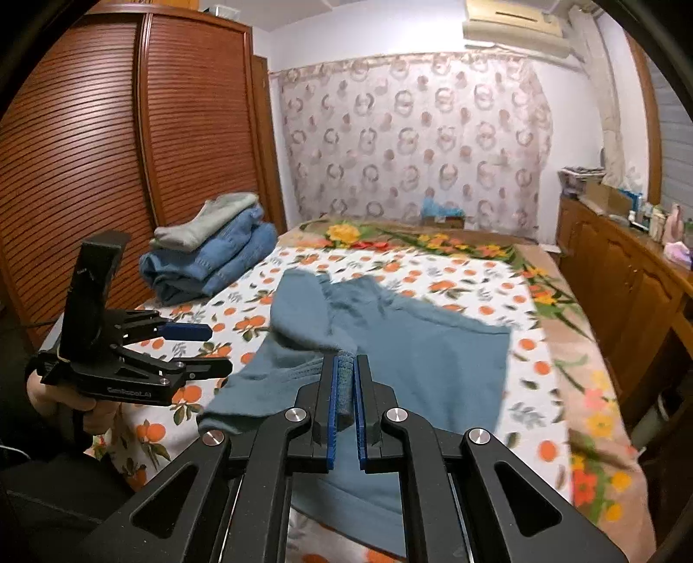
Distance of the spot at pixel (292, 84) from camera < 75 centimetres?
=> no
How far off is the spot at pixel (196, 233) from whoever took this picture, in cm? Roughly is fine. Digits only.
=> 41
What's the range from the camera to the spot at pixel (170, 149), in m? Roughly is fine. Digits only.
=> 0.82
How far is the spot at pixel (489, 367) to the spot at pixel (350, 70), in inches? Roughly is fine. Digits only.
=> 95
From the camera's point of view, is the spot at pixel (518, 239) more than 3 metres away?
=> no
